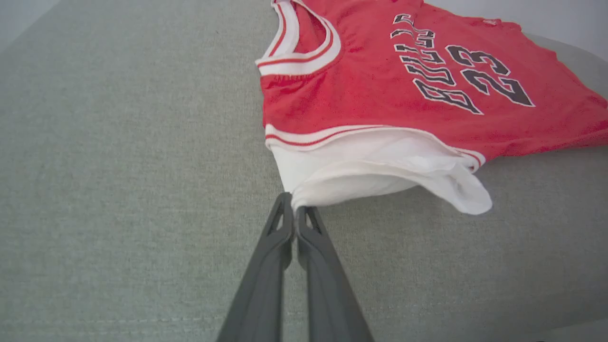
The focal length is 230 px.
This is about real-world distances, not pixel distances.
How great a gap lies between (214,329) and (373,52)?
0.880 feet

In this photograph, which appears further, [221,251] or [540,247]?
[540,247]

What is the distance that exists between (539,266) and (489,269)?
4.4 centimetres

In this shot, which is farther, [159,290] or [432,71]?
[432,71]

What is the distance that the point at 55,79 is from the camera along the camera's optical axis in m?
0.19

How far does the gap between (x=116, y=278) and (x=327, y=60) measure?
0.758 feet

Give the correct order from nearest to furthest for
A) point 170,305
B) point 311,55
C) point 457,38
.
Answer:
point 170,305
point 311,55
point 457,38

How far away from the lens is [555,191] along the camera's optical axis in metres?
0.19

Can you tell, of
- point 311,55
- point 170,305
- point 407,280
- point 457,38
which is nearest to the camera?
point 170,305

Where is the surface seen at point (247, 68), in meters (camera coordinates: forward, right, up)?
(0.214, -0.051, 0.089)

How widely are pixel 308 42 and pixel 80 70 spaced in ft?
0.69

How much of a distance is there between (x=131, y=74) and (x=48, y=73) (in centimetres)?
7.6

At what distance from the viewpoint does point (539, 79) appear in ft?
0.83

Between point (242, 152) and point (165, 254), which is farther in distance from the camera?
point (242, 152)

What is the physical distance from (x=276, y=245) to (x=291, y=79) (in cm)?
16.1

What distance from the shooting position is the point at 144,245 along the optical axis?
14.2 centimetres

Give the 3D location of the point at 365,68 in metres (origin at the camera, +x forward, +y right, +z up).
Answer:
(0.225, 0.061, 0.093)

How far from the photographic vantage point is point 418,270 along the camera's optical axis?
0.16 m

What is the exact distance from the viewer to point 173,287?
13.4 cm

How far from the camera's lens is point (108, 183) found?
0.15 meters

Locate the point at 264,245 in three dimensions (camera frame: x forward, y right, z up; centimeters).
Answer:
(7.3, -1.2, -2.5)

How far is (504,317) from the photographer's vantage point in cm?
14.8

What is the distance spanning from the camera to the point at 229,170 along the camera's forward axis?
169 millimetres
